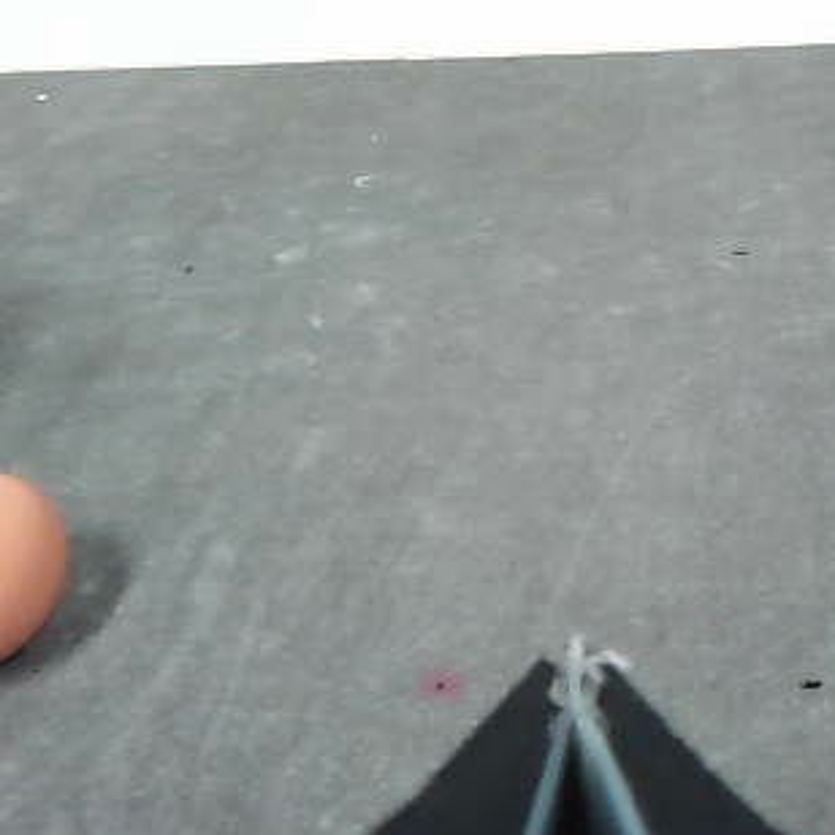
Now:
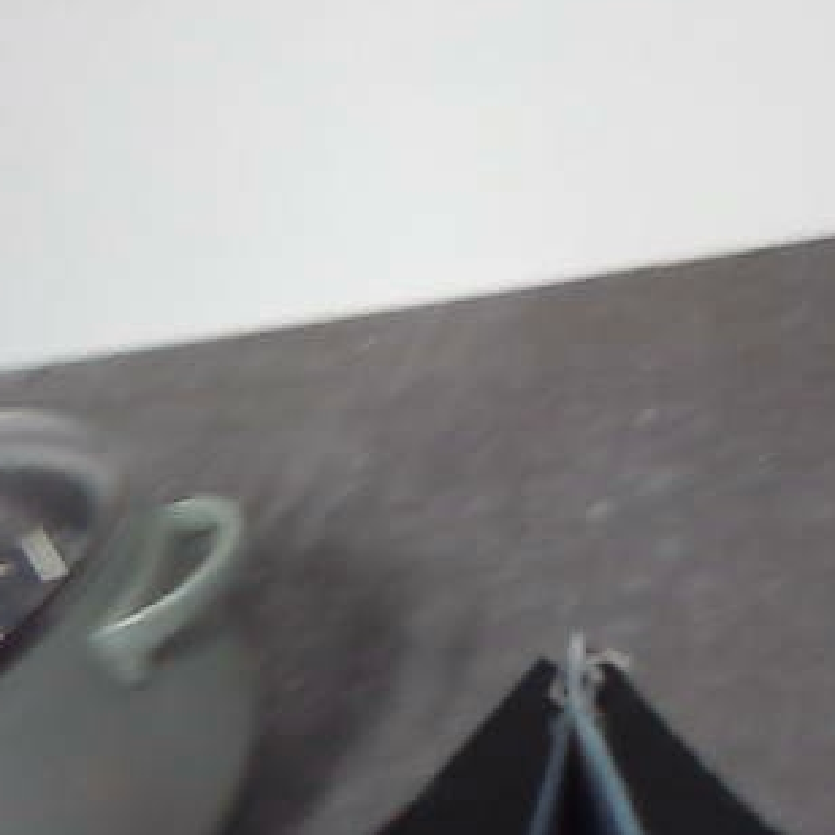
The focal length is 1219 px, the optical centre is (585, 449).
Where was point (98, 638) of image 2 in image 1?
out of view
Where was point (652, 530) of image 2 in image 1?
[348, 276]
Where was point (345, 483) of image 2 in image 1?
out of view
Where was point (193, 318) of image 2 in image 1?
out of view
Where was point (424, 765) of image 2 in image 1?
[16, 475]
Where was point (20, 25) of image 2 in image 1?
out of view
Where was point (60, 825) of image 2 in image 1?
out of view
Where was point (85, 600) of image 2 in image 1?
out of view
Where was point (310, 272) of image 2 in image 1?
out of view
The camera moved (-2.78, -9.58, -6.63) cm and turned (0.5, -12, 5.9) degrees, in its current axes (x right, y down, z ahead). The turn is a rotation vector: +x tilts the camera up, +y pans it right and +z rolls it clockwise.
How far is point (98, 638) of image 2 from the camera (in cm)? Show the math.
Match in image 1: out of view, so can't triangulate
Depth ≈ 38.0 cm
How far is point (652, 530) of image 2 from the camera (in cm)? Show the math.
Match in image 1: (348, 276)
Lens distortion: small
With the camera's turn undone = (348, 276) rotated by (-0.5, 12, -5.9) degrees = (590, 302)
Parallax in y = 302 − 530 = -228 px
Pixels from centre = 302 − 449 = -147 px
Depth = (focal length × move down − pixels from centre × move ahead) / parallax = (1219 × (-9.58) − (-147) × (-6.63)) / (-228) = (-11678.02 − 974.61) / (-228) = -12652.63 / (-228) = 55.5 cm
